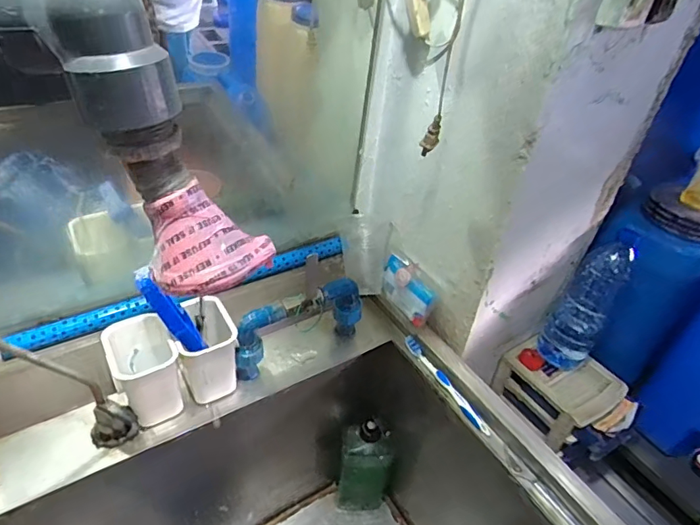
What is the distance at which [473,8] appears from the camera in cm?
55.0

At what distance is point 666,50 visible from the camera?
24.09 inches

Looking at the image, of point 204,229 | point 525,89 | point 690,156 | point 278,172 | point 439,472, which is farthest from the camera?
point 278,172

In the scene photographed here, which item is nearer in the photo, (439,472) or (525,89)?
(525,89)

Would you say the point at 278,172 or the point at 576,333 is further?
the point at 278,172

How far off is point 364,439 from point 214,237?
25.95 inches

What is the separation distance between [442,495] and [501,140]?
0.721 m

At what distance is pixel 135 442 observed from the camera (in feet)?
2.011

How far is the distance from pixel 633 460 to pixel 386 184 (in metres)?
0.721

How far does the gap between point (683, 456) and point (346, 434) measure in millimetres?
634

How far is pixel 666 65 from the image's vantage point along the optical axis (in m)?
0.611

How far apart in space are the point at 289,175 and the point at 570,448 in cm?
77.3

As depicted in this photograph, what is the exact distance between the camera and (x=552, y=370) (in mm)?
863

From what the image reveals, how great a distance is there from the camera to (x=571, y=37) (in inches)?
18.42

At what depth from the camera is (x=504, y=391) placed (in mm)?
890

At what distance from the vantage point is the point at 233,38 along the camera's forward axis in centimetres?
190.8

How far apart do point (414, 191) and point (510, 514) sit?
64.0 cm

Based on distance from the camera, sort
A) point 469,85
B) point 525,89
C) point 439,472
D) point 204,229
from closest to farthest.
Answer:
1. point 204,229
2. point 525,89
3. point 469,85
4. point 439,472

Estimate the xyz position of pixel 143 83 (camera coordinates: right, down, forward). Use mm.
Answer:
(-96, -84, 227)

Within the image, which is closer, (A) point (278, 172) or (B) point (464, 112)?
(B) point (464, 112)

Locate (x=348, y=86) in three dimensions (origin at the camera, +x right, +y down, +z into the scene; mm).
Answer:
(-3, -297, 818)

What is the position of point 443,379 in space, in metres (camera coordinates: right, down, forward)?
(0.137, 0.172, 0.715)

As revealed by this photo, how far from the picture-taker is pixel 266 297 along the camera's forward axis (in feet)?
2.332
